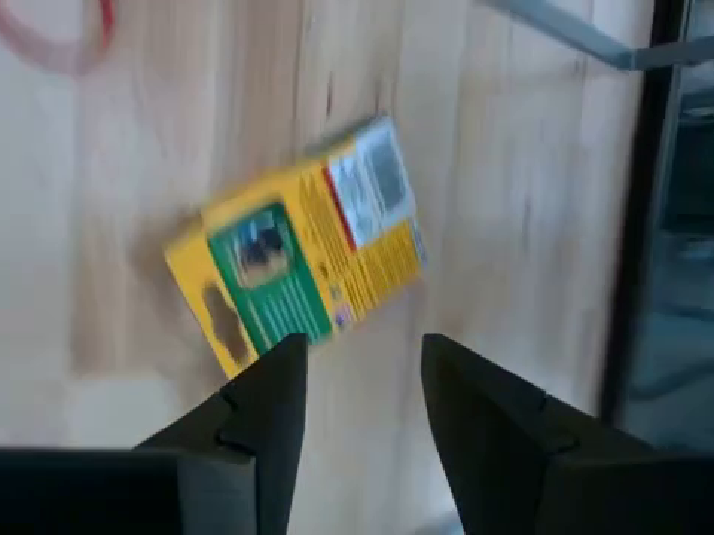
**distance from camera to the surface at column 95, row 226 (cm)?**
14.4 cm.

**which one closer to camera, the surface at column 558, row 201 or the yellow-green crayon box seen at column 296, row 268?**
The yellow-green crayon box seen at column 296, row 268.

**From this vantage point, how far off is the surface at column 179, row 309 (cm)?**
16.6 cm.

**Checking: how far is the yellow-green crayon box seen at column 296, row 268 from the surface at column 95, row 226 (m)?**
0.071 m.

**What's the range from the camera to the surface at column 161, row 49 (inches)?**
5.9 in.

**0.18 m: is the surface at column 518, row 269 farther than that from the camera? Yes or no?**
Yes.

